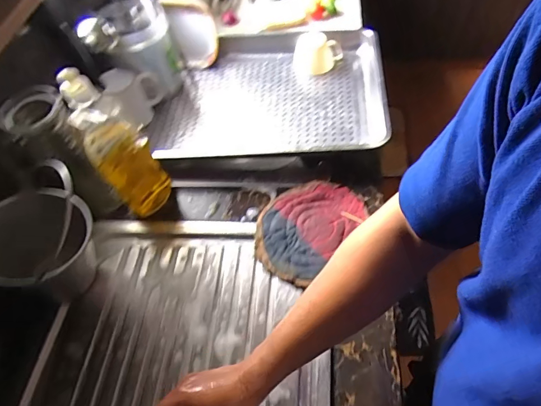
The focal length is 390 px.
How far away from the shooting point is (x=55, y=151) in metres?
0.591

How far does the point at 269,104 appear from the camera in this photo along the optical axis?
0.823 m

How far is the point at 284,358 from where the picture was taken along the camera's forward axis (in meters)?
0.414

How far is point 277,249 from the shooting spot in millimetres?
633

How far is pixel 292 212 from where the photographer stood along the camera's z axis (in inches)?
26.36

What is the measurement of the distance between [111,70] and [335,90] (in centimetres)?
44.7

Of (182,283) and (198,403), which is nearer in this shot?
(198,403)

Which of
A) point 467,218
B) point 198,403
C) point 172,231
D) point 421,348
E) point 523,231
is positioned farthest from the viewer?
point 421,348

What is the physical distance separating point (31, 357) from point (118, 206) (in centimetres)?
25.8

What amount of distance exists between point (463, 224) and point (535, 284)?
0.477 feet

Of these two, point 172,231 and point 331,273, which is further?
point 172,231

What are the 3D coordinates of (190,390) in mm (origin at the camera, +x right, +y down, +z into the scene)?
(-85, 203, 428)

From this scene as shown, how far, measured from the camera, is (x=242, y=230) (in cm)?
67.3

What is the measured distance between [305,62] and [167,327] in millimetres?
627

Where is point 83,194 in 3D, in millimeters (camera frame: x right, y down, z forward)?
(-306, -14, 665)

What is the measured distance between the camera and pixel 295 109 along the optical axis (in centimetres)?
80.6

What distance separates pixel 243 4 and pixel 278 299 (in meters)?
0.831

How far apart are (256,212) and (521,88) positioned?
50.2 centimetres

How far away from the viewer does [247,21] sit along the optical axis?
971mm

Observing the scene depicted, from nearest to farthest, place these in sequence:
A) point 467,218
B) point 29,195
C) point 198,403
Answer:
1. point 467,218
2. point 198,403
3. point 29,195

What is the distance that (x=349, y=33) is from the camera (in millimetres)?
887

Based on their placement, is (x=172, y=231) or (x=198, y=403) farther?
(x=172, y=231)

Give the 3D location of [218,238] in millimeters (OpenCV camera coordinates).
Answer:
(-87, 60, 666)
